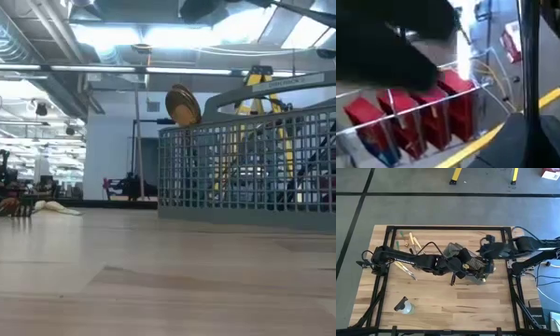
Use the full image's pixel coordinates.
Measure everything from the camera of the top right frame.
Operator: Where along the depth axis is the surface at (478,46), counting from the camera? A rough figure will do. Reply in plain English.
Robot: Seen from the camera, the surface at (478,46) lies at a depth of 3.6 metres.
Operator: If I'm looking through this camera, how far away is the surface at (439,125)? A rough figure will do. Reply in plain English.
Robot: The camera is separated from the surface at (439,125) by 3.8 metres.
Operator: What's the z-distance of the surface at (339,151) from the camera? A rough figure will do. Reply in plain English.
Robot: Relative to the camera, the surface at (339,151) sits at a depth of 3.9 metres.
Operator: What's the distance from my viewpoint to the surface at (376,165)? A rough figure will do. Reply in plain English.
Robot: The surface at (376,165) sits 4.0 metres from the camera.
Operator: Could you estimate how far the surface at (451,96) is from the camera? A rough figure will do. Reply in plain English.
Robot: The camera is separated from the surface at (451,96) by 3.6 metres.
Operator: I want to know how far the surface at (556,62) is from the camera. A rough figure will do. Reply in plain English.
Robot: The photo places the surface at (556,62) at a depth of 2.2 metres.
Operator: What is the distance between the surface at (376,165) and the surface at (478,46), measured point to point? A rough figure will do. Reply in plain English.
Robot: The segment joining the surface at (376,165) and the surface at (478,46) has a length of 1.7 metres.
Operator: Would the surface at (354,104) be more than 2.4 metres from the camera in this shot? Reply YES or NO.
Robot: YES
